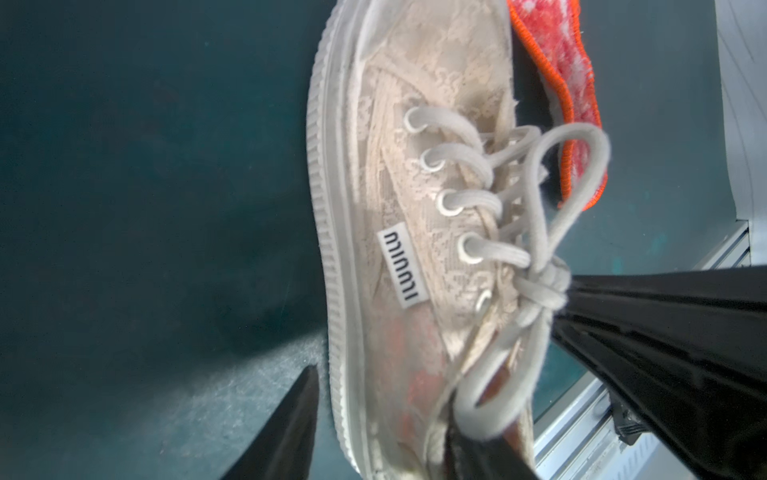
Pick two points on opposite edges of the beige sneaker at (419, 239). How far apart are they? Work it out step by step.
Actual size ~ 8.7 cm
Endpoints: (318, 239), (560, 239)
Apparent size = 560 - 318 = 242 px
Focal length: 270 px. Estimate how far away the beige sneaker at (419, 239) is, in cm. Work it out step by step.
Depth = focal length * actual size / apparent size = 270 * 8.7 / 242 = 9.7 cm
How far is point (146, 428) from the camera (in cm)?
10.8
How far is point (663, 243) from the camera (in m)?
0.291
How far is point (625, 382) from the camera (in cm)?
10.0
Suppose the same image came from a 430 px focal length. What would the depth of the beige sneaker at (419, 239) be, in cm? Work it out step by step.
Depth = focal length * actual size / apparent size = 430 * 8.7 / 242 = 15.5 cm
